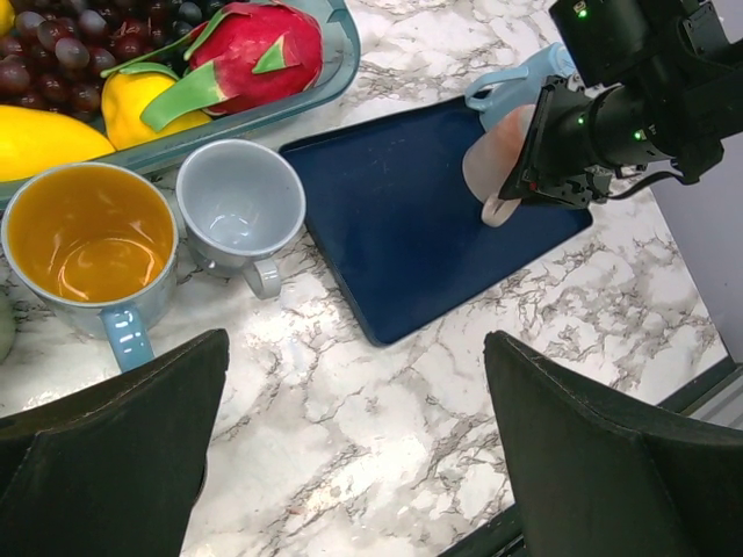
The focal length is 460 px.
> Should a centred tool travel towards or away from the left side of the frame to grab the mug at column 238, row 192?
towards
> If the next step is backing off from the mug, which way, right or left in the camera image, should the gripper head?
right
